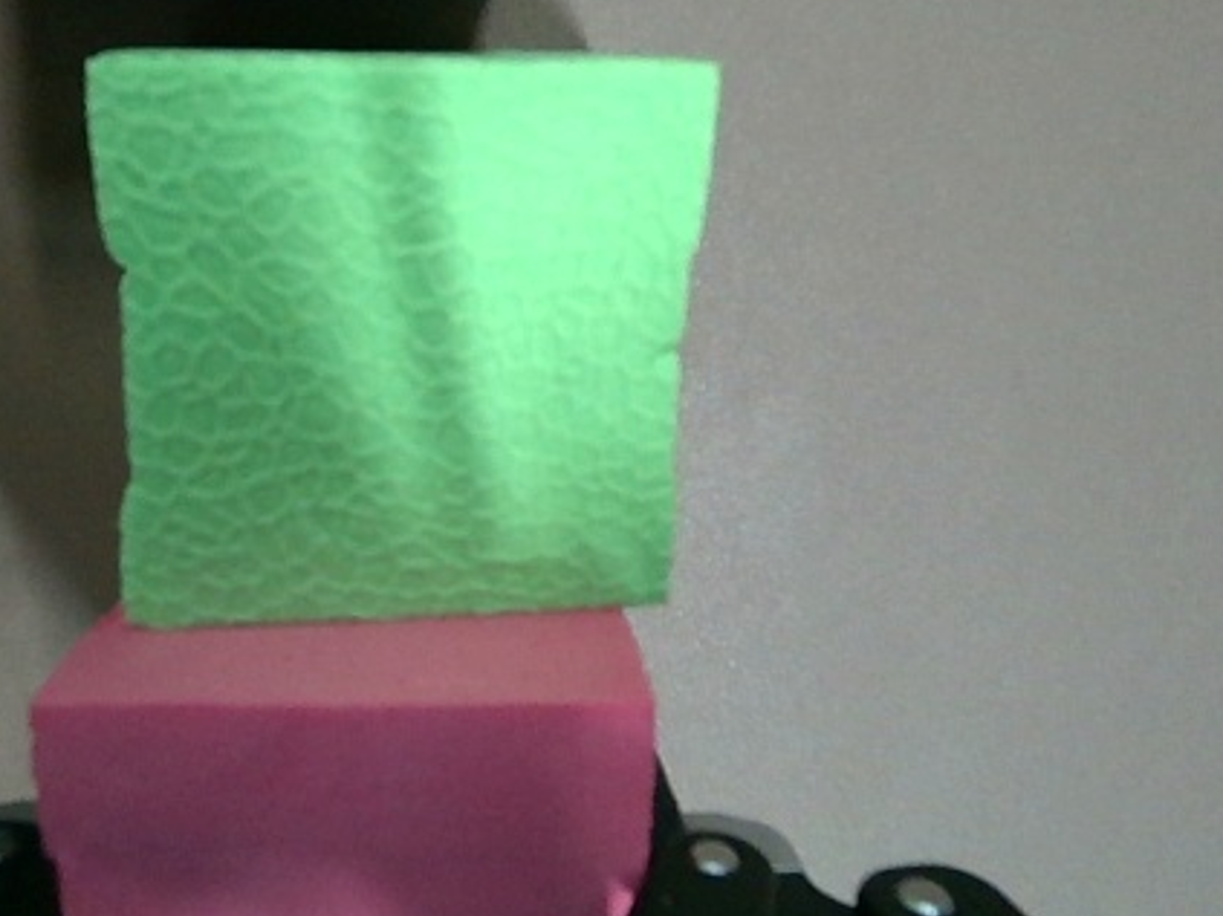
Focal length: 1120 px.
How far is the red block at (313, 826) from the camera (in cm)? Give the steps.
True size ≈ 5.9 cm
Endpoints: (42, 828), (652, 824)
Apparent size = √((652 − 42)² + (828 − 824)²) = 610 px
Depth = focal length × true size / apparent size = 1120 × 5.9 / 610 = 10.8 cm
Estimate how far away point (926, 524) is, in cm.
19.1
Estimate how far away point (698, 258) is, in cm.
17.3
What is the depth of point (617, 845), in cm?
10.9
